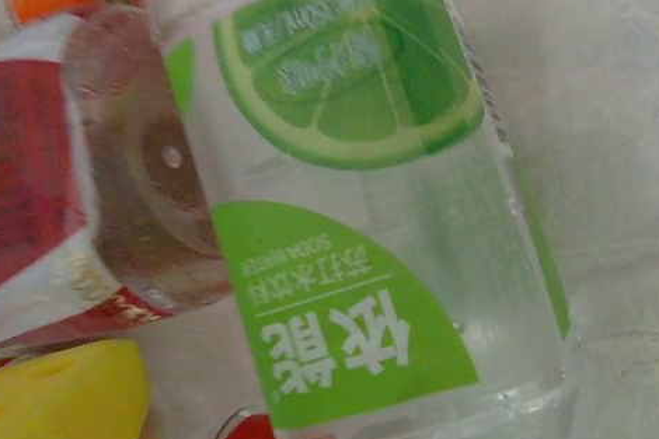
Question: If things can only be pushed leftward in the camera's view, which of the red bottle at pixel (44,185) or the lime bottle at pixel (368,243) should be pushed to widen the gap between them?
Answer: The red bottle.

Question: To keep the red bottle at pixel (44,185) in view, which half of the photo should you cover, the left or right?
Answer: Right.

